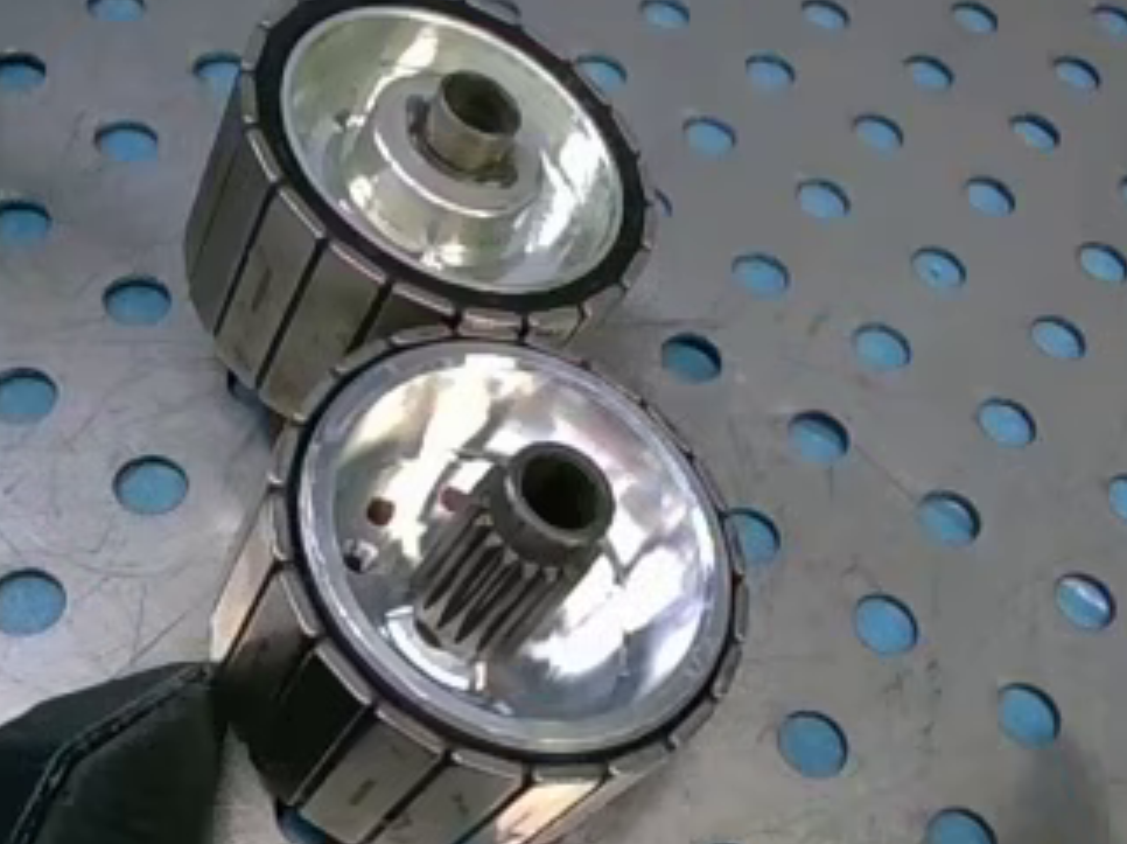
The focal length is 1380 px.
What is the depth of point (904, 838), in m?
0.115
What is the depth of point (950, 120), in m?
0.163
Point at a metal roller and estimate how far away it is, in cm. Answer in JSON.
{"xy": [414, 169], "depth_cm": 10.9}
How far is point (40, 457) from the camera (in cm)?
11.6
